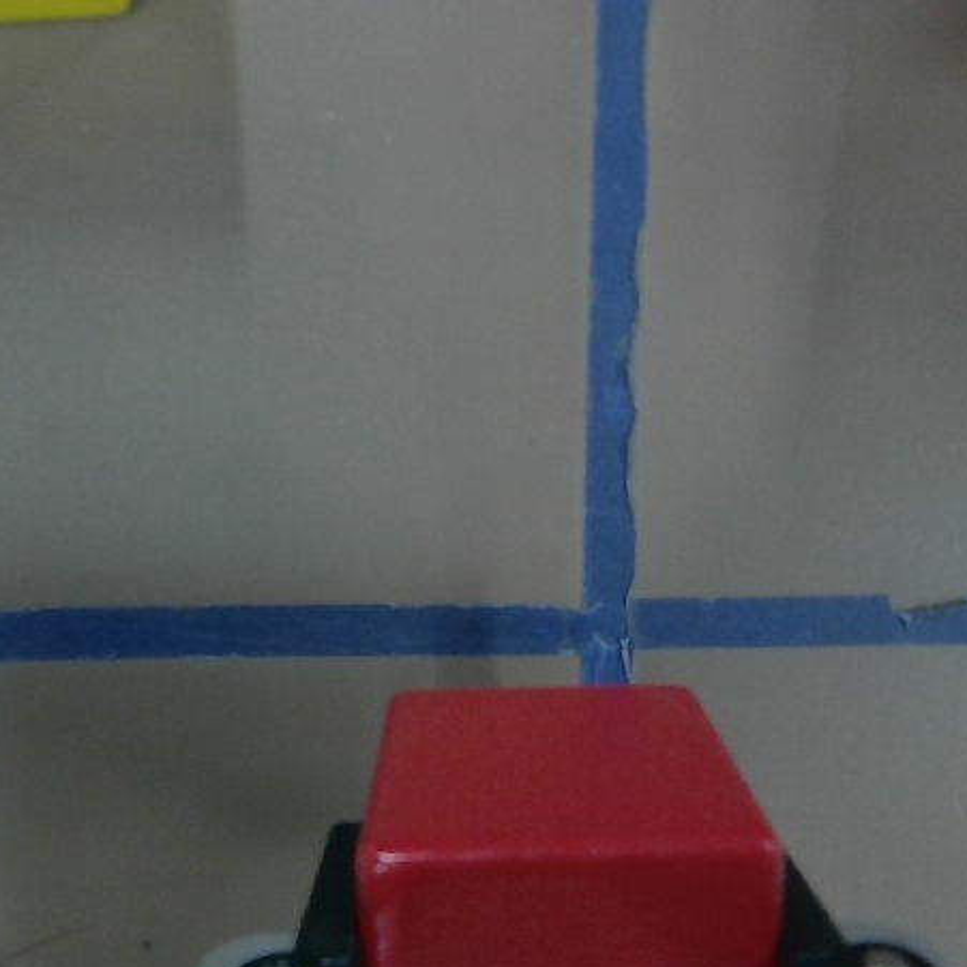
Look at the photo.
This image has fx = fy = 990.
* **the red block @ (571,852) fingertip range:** 4.6 cm
